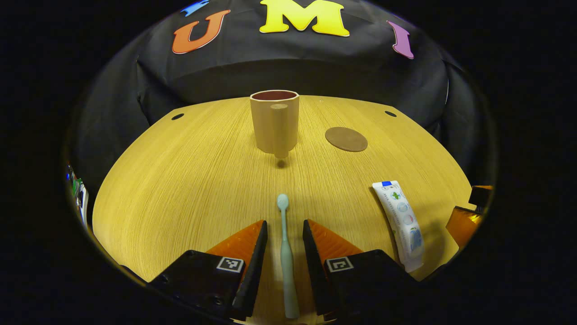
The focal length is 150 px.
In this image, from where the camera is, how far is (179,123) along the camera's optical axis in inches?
12.73

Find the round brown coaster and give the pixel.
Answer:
(345,138)

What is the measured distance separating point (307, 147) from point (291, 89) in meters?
0.372

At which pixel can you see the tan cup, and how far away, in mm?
(275, 122), 148 mm

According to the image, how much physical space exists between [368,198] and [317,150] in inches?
4.62

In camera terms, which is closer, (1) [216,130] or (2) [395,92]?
(1) [216,130]

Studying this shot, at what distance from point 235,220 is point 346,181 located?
150 millimetres

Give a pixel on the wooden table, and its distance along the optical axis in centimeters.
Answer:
(180, 180), 17.0 centimeters

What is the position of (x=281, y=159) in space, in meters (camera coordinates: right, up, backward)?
(-0.009, 0.009, -0.212)

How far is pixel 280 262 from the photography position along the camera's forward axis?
0.105 metres

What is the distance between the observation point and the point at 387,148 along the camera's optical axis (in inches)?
9.41

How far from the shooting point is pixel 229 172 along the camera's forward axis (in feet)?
0.621

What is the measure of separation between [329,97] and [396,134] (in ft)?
0.993

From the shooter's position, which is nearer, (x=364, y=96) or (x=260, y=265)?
(x=260, y=265)

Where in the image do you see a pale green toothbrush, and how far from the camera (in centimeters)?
(284,243), 11.6 centimeters

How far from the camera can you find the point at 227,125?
296mm

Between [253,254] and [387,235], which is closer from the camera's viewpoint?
[253,254]

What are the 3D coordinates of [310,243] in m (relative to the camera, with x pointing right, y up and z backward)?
(0.018, -0.072, -0.097)

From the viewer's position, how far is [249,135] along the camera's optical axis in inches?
10.32

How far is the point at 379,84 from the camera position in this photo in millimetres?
422

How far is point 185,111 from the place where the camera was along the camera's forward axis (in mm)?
406
